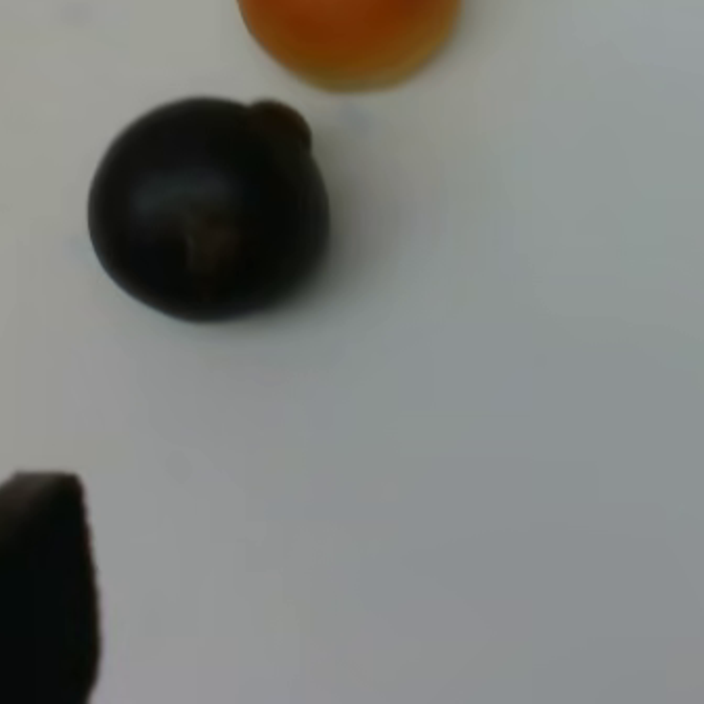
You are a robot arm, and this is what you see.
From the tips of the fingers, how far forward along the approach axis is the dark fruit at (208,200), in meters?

Roughly 0.203 meters ahead of the tips.

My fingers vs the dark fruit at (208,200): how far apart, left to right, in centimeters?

8.0 centimeters to the left, more or less.

